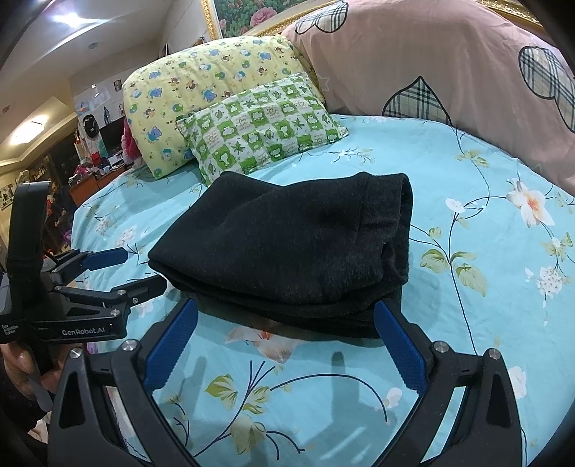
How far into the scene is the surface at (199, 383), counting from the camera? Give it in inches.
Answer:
5.5
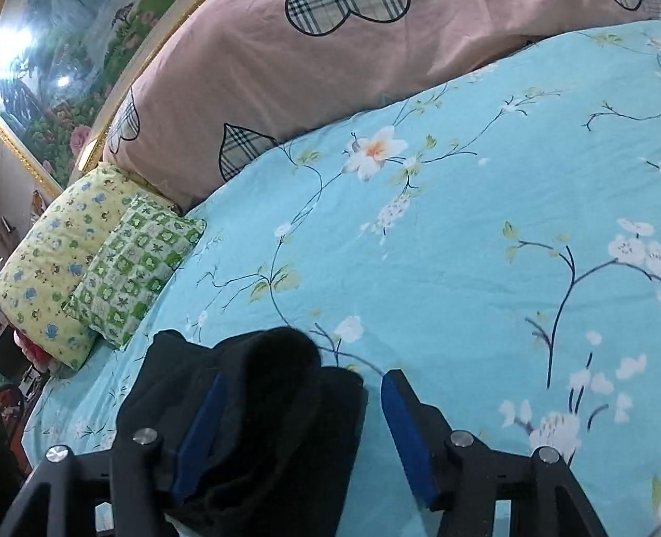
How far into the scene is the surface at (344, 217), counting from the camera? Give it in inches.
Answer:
14.7
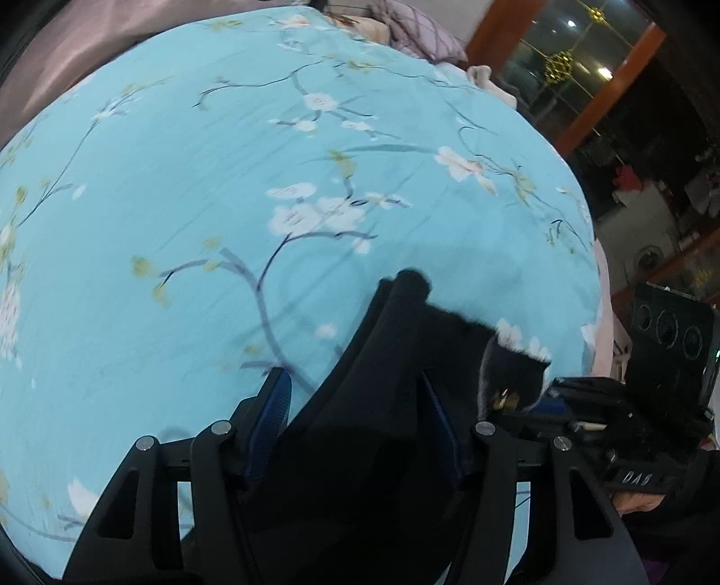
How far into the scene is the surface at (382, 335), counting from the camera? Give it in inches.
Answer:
4.8
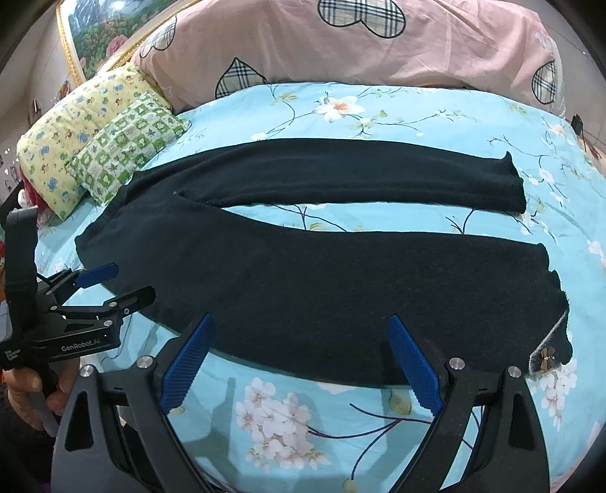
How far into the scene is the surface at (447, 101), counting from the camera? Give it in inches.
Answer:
13.3
